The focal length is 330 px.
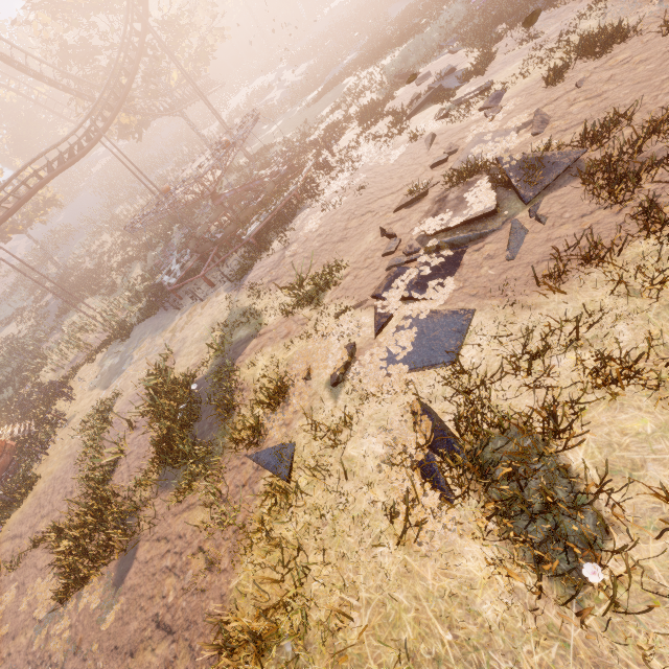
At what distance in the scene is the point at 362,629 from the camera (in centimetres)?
377

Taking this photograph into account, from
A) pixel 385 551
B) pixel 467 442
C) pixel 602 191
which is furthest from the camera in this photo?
pixel 602 191

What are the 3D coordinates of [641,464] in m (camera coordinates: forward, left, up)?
(3.75, -3.44, -1.46)

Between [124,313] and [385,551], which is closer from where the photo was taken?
[385,551]

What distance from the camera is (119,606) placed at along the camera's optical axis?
22.1 feet

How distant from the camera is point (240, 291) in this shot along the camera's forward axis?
44.9 ft

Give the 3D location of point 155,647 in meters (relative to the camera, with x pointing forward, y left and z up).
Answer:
(5.80, 3.11, -5.43)

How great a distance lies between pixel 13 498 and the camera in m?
13.8

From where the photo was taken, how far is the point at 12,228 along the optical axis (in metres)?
33.9

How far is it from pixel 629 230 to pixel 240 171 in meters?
30.0

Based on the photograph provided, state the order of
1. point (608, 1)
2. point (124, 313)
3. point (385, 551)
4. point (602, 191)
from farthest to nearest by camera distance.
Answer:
point (124, 313) > point (608, 1) > point (602, 191) > point (385, 551)

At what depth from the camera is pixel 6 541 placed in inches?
461

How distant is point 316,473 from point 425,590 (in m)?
2.71

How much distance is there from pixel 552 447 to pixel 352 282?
6.75 meters

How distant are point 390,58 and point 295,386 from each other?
86.7 feet

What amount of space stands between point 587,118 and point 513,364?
291 inches

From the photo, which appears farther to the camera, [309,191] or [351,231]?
[309,191]

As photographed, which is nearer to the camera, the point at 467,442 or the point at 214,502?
the point at 467,442

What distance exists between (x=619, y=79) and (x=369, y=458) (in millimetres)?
11408

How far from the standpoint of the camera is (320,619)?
13.1 ft

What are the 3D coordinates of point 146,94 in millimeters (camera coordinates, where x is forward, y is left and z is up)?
(31609, 17731, 22670)

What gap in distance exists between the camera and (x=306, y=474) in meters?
5.89

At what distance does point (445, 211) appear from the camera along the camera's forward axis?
9164mm
